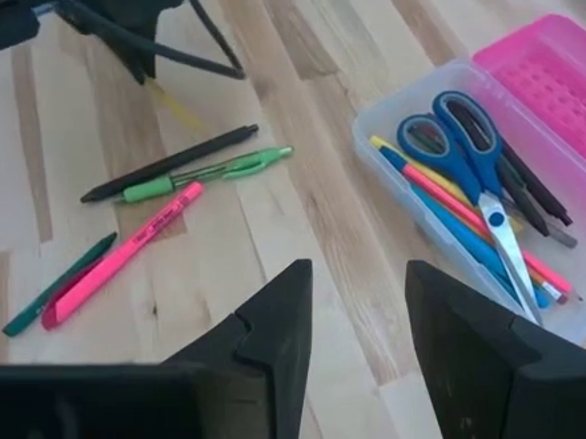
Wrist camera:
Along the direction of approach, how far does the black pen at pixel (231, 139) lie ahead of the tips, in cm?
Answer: 25.4cm
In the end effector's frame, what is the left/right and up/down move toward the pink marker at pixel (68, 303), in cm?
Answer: Left 17.3cm / down 10.4cm
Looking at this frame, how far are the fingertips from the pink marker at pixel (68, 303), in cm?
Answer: 24.7cm
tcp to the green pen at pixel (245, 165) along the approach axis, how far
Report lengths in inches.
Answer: 9.3in
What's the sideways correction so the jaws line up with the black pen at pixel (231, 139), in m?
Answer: Left 0.083m
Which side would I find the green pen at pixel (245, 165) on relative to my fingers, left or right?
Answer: Left
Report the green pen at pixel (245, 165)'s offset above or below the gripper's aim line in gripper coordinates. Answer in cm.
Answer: Down 3.8cm
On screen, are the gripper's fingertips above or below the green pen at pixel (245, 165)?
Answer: Below
